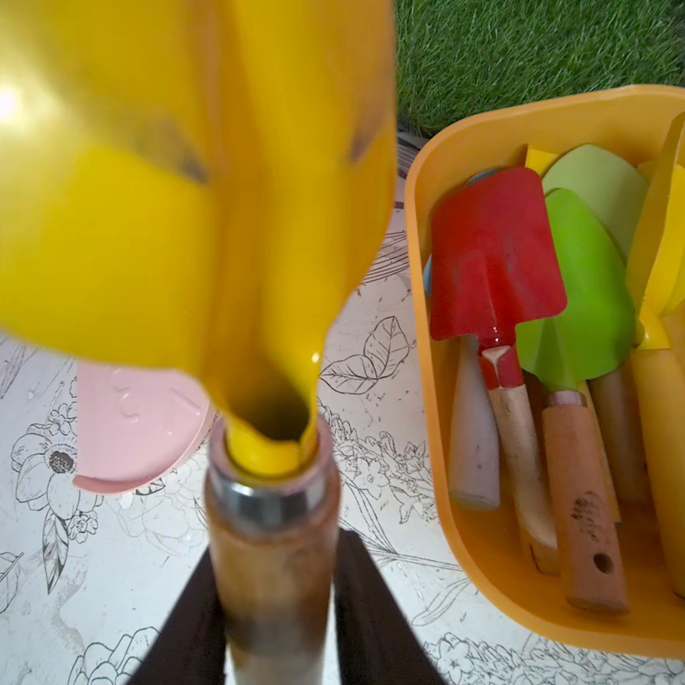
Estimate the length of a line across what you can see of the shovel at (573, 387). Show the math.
Actual span ~ 19.6 cm
Edges: (569, 602), (578, 195)
Apparent span = sqrt((578 - 569)**2 + (602 - 195)**2) = 407 px
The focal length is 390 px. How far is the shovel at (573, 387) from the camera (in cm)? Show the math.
Depth = focal length * actual span / apparent span = 390 * 19.6 / 407 = 18.8 cm
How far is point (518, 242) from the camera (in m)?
0.208
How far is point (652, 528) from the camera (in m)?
0.189
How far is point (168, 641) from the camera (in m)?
0.064
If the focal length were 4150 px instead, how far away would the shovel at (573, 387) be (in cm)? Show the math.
Depth = focal length * actual span / apparent span = 4150 * 19.6 / 407 = 199.9 cm
